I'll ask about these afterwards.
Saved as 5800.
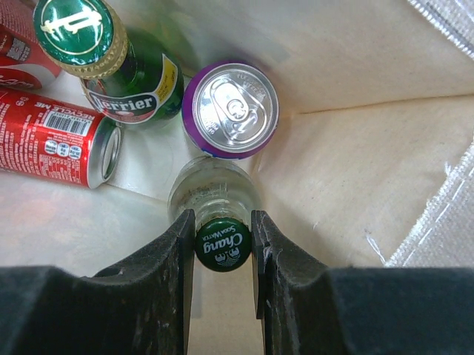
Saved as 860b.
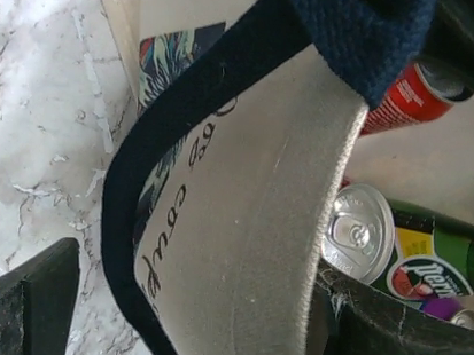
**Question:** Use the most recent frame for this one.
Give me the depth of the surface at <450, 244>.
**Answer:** Looks like 253 millimetres.

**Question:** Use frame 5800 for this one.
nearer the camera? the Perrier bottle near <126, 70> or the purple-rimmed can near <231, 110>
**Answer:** The Perrier bottle is nearer the lens.

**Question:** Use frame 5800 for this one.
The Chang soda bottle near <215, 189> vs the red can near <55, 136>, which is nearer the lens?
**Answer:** Should be the Chang soda bottle.

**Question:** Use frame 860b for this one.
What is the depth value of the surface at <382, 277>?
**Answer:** Maybe 275 millimetres.

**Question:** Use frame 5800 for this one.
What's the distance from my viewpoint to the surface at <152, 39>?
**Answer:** The surface at <152, 39> sits about 164 millimetres away.

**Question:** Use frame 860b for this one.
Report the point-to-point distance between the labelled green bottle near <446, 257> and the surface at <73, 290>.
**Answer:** Estimated: 200 millimetres.

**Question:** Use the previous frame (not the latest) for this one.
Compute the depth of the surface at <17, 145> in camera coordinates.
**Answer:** Approximately 206 millimetres.

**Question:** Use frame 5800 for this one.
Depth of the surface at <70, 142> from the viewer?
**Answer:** Close to 211 millimetres.

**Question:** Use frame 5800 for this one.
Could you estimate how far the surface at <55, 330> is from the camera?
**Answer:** Estimated at 35 millimetres.

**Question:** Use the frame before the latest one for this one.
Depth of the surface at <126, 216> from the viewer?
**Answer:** 258 millimetres.

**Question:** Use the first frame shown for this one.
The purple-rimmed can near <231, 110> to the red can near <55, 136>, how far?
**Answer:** About 133 millimetres.

